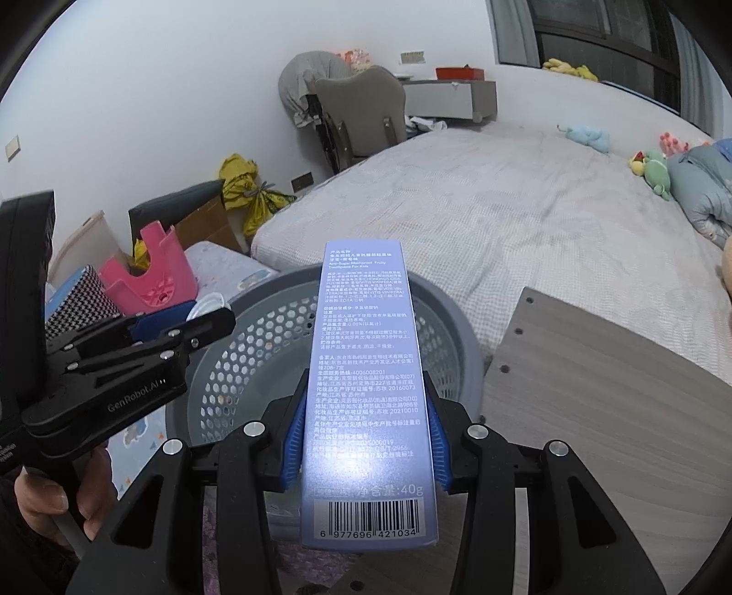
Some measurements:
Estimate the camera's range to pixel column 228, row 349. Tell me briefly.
Relative to the camera, pixel column 228, row 349 sits at a depth of 27.4 cm.
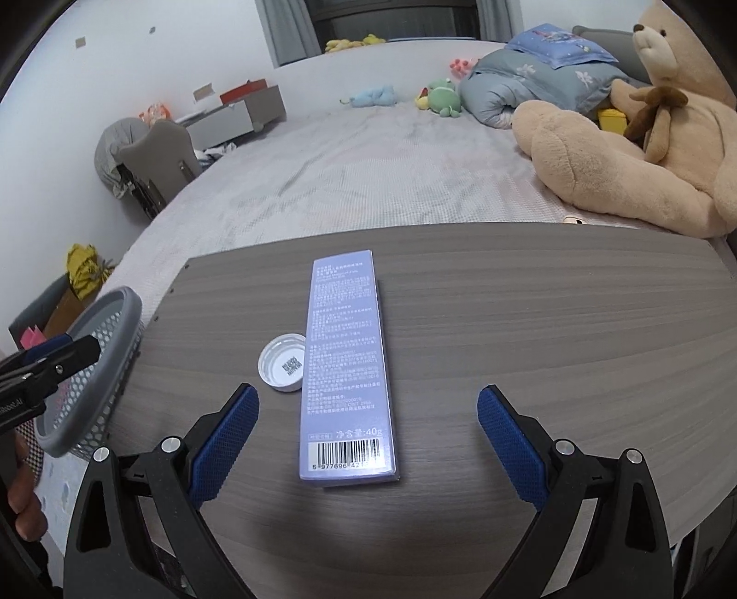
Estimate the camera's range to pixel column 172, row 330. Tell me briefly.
Relative to the camera, pixel column 172, row 330 sits at a depth of 23.4 cm.
